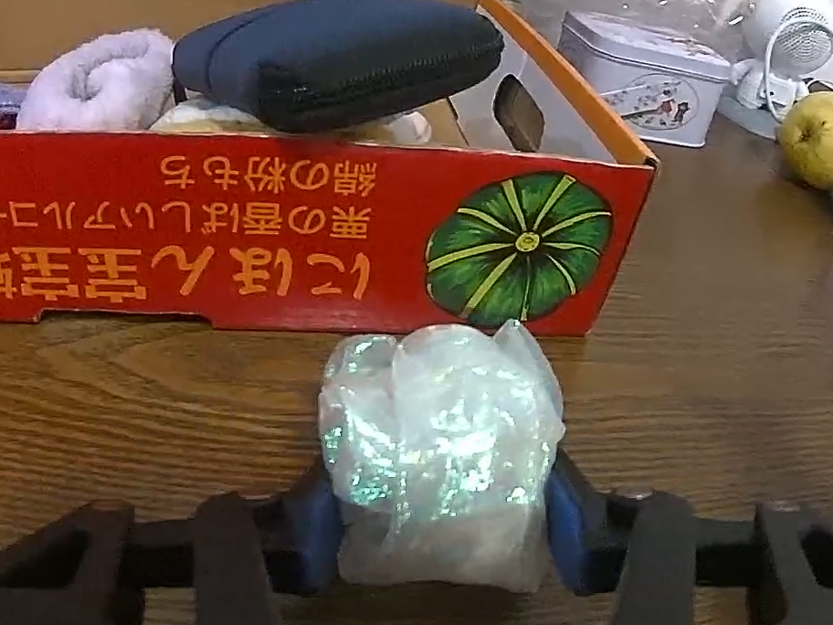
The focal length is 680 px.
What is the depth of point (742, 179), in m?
0.40
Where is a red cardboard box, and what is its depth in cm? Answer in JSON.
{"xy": [513, 217], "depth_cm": 20.0}
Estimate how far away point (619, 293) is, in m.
0.27
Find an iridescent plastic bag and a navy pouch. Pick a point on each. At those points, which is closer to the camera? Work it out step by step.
Iridescent plastic bag: pixel (437, 427), depth: about 12.2 cm
Navy pouch: pixel (321, 64), depth: about 15.3 cm
Depths: 12.2 < 15.3
Closer: iridescent plastic bag
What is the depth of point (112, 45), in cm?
23.5
